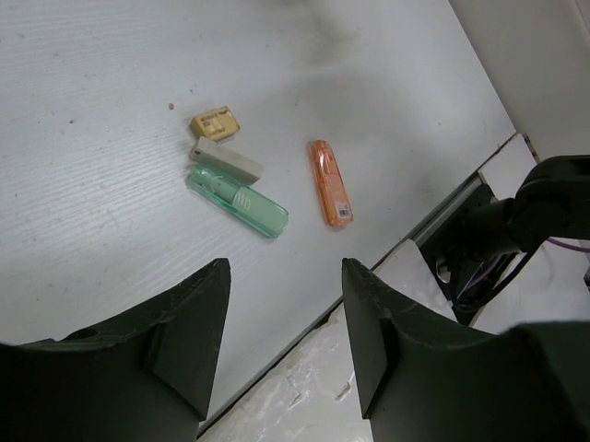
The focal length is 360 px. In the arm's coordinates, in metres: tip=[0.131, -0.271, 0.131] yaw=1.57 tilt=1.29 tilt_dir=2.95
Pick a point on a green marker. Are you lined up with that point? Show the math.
Green marker: pixel (238, 201)
Going straight down, the gripper lands at: (190, 301)
Gap right in the picture ≈ 0.026 m
Gap up in the picture ≈ 0.077 m
Picture right, in the arm's axes = (cos(yaw), sin(yaw)) = (cos(1.57), sin(1.57)) = (0.001, 1.000)
Picture up, in the arm's axes = (-sin(yaw), cos(yaw)) = (-1.000, 0.001)
Move = gap right × picture right + gap up × picture up = 0.026 × (0.001, 1.000) + 0.077 × (-1.000, 0.001) = (-0.077, 0.026) m
New position = tip + move = (0.131, -0.271) + (-0.077, 0.026) = (0.054, -0.245) m
Length of the move = √((-0.077)² + 0.026²) = 0.081 m
Lined up (within 0.02 m)? 0.081 ≥ 0.02, so no
